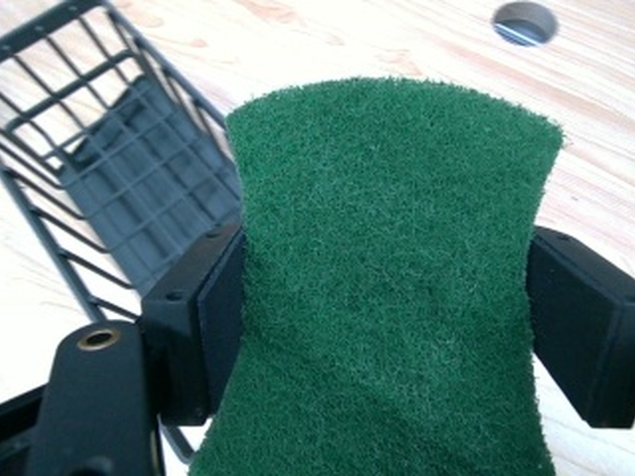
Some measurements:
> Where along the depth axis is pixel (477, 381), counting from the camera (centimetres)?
7.4 cm
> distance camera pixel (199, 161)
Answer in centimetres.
28.5 cm
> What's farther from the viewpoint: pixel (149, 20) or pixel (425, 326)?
Pixel (149, 20)
